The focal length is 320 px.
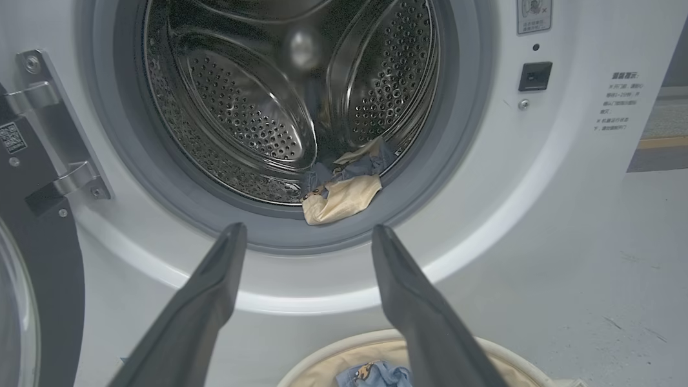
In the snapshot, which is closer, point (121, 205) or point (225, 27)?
point (121, 205)

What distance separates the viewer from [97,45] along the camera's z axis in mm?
250

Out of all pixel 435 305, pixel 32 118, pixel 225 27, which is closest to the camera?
pixel 435 305

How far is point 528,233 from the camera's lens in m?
0.335

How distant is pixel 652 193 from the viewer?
40.24 inches

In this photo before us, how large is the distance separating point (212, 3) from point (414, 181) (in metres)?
0.534

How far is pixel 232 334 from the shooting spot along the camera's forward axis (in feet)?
1.326

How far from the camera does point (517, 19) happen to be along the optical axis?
0.260 m

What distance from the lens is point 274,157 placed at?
2.396ft

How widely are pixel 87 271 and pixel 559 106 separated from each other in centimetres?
52.1

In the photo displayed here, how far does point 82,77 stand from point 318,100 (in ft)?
1.529

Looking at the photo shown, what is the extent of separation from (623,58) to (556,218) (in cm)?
14.8

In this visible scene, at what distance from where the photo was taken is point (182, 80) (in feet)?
2.125

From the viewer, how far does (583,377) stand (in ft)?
1.759

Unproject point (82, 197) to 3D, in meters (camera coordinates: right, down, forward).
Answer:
(-0.276, 0.003, 0.309)

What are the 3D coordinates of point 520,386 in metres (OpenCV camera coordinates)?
(0.193, 0.211, 0.337)

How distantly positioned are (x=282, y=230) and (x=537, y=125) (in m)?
0.282

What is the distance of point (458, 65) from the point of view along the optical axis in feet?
0.898

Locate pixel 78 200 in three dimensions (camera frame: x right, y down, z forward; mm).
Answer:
(-279, 6, 307)

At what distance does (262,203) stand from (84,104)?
0.206 m

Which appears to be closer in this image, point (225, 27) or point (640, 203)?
point (225, 27)

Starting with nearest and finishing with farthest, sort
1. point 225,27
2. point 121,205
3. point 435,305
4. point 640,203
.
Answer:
1. point 435,305
2. point 121,205
3. point 225,27
4. point 640,203

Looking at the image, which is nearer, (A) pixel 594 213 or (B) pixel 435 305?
(B) pixel 435 305
